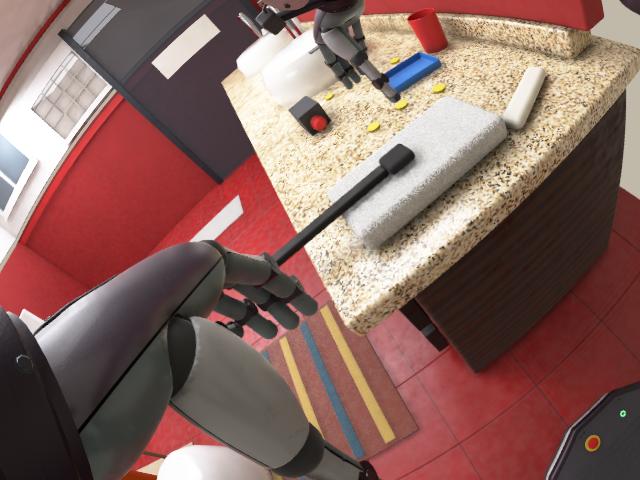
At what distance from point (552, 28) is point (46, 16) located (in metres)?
3.930

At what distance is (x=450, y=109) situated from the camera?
1.948ft

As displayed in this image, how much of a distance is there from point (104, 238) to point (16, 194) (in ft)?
4.432

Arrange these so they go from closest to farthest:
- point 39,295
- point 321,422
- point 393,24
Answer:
point 393,24 → point 321,422 → point 39,295

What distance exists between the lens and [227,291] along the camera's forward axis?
234.9 cm

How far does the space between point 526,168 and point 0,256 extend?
4.791m

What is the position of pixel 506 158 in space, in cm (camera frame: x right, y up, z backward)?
(34.2, 15.0, -51.5)

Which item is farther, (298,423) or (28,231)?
(28,231)

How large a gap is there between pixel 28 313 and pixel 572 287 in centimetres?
341.1

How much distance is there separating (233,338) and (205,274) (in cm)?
2.7

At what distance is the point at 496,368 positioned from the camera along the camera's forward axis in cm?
105.6

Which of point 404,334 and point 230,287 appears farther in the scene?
point 404,334

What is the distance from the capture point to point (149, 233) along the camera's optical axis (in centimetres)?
373.3

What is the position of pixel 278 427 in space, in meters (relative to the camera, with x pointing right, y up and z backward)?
(-0.012, -0.054, -0.081)

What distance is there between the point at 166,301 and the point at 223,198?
3459 millimetres

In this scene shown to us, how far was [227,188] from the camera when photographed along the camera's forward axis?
3.450m

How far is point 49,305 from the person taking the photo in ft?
9.781

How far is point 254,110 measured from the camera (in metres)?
1.540

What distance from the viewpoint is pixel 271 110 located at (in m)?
1.378

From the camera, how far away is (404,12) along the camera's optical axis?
1.019 m

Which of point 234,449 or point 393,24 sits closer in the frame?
point 234,449

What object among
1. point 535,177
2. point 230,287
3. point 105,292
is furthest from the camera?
point 535,177

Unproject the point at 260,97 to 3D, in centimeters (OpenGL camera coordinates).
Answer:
(-32.5, 77.7, -163.2)
